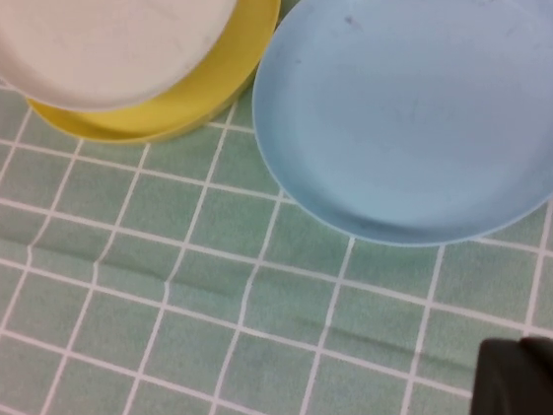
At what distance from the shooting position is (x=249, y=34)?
38.7 centimetres

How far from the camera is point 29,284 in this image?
0.37m

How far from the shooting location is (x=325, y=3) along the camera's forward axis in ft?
1.28

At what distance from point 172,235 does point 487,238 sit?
18.1 cm

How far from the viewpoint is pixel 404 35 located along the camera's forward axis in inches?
14.61

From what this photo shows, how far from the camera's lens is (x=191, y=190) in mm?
367

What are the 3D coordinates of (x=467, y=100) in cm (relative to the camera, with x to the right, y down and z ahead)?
(11.1, -6.2, 34.8)

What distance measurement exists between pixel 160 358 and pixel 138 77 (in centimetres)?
16.2

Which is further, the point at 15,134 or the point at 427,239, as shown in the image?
the point at 15,134

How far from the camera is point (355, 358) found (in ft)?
1.03

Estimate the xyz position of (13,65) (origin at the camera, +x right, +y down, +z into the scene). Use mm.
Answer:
(-158, -85, 363)

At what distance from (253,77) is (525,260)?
0.630 feet

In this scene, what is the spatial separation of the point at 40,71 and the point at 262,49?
135mm

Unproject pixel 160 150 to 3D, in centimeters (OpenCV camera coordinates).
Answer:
(-7.4, -3.7, 38.1)

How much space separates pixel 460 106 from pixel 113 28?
0.21 m

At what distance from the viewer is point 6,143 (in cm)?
41.1

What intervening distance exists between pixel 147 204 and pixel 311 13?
0.16 m

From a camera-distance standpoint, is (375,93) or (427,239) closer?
(427,239)

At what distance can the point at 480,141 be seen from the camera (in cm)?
33.8

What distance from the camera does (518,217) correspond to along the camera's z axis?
0.30 m
